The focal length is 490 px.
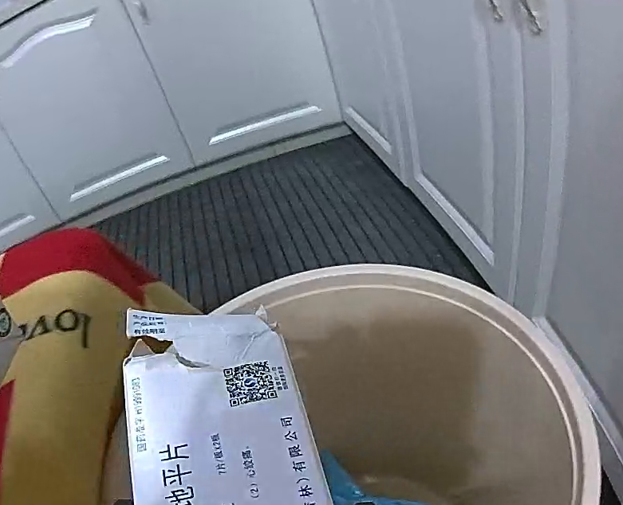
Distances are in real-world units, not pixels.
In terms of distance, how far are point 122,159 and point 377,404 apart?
1.21 m

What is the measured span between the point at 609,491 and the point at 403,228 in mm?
689

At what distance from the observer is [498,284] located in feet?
2.65

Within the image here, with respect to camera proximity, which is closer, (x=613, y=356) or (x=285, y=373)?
(x=285, y=373)

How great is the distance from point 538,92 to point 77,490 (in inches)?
22.94

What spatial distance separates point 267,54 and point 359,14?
0.40 meters

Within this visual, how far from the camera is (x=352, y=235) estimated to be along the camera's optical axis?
110.0 centimetres

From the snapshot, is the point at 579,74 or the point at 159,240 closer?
the point at 579,74

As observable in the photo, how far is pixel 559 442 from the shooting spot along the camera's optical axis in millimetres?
241

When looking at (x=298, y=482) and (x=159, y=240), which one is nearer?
(x=298, y=482)

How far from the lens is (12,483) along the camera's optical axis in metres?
0.17

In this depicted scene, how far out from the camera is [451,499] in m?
0.42

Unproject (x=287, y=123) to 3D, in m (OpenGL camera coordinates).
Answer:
(-0.060, 0.388, -1.436)

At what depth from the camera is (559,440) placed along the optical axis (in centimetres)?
24.1

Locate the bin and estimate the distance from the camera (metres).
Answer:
(534,398), 0.273 metres

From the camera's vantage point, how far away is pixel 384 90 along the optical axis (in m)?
1.03

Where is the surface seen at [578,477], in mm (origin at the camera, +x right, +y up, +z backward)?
(140, -100, -204)

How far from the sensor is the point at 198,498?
0.09 metres
